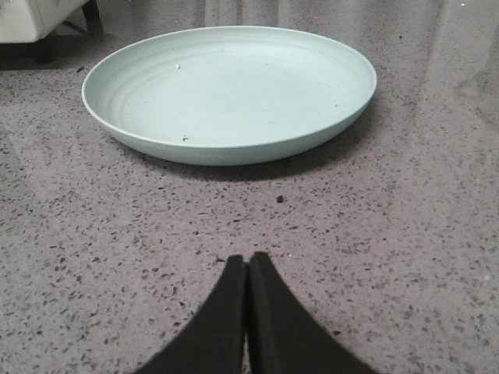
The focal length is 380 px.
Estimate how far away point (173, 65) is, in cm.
33.1
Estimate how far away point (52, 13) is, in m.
0.34
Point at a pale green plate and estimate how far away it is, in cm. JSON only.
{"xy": [230, 93], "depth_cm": 29.5}
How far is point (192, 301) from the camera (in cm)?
15.4
